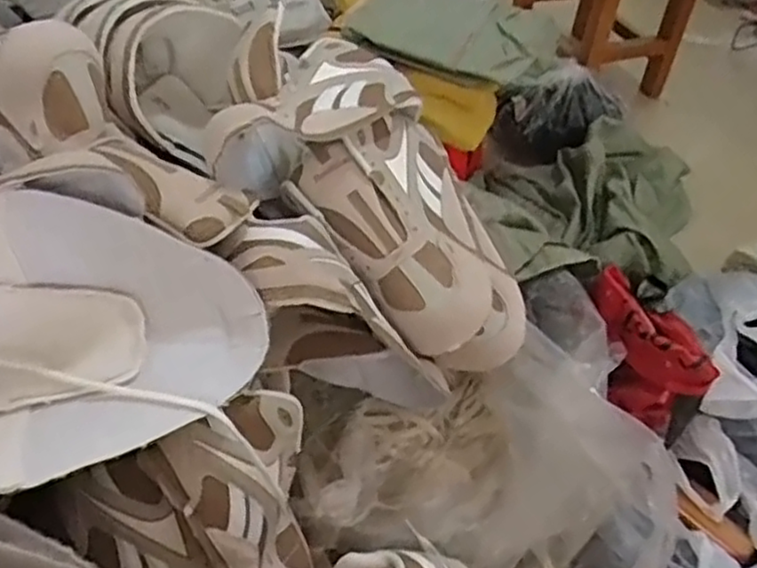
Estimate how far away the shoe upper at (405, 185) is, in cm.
65.3
